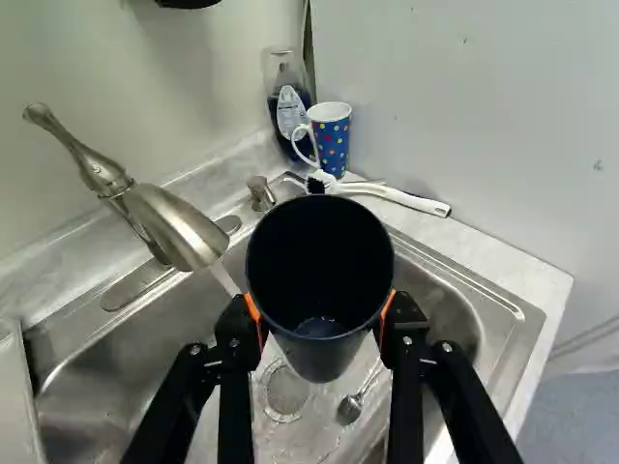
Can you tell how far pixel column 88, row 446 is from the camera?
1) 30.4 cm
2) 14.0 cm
1) 30.4 cm
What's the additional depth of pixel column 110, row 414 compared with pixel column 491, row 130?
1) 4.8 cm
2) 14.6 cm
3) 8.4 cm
1) 4.8 cm
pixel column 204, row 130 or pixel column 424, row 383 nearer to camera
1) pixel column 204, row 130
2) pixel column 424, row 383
2) pixel column 424, row 383
